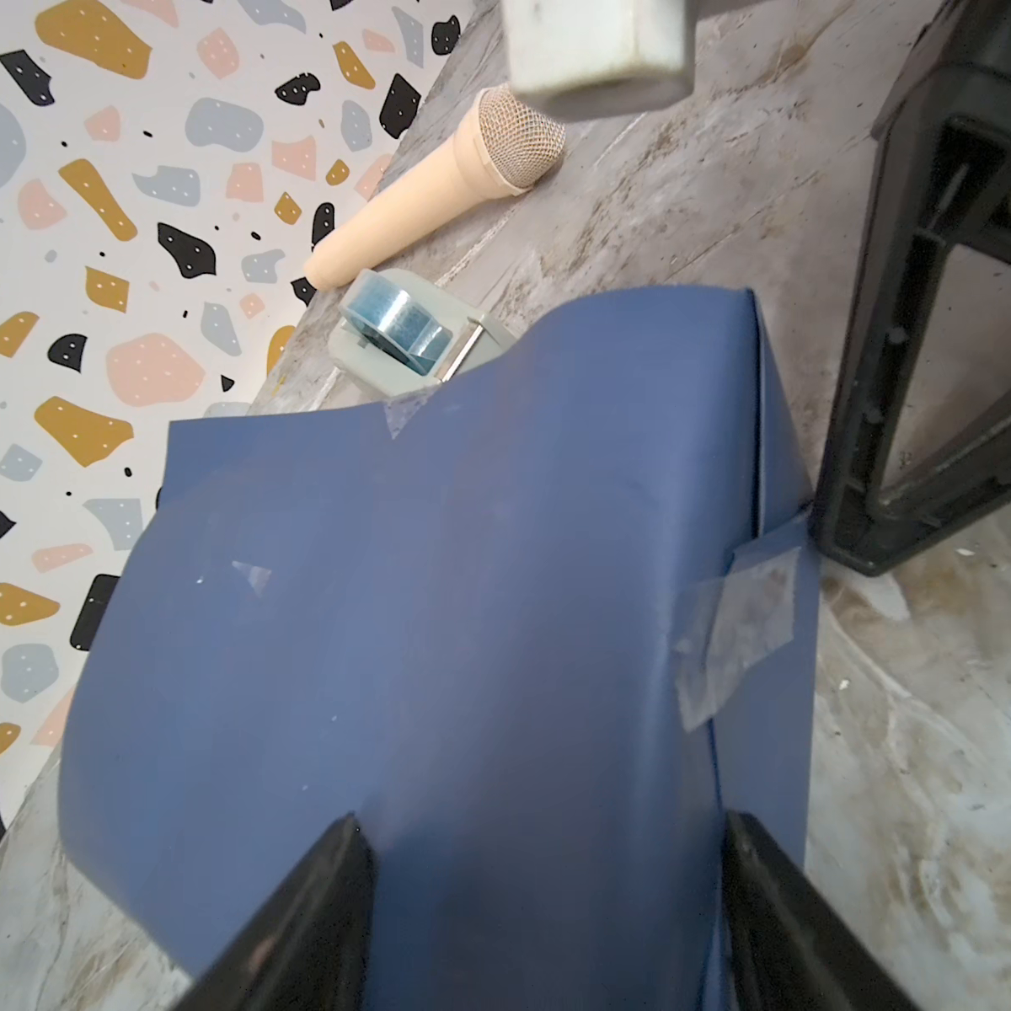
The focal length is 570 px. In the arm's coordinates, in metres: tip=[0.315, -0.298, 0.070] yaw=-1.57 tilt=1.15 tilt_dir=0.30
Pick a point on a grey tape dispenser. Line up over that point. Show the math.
Grey tape dispenser: pixel (400, 338)
Where the gripper would land: (546, 861)
Error right in the picture: about -0.079 m
Error up in the picture: about 0.190 m
Picture right, in the arm's axes = (cos(yaw), sin(yaw)) = (cos(-1.57), sin(-1.57)) = (0.001, -1.000)
Picture up, in the arm's axes = (-sin(yaw), cos(yaw)) = (1.000, 0.001)
Move = error right * picture right + error up * picture up = -0.079 * (0.001, -1.000) + 0.190 * (1.000, 0.001) = (0.190, 0.079) m
Goal = tip + move = (0.315, -0.298) + (0.190, 0.079) = (0.505, -0.219) m
Length of the move = sqrt(0.190^2 + 0.079^2) = 0.206 m
Lined up already (within 0.02 m)? 0.206 >= 0.02, so no
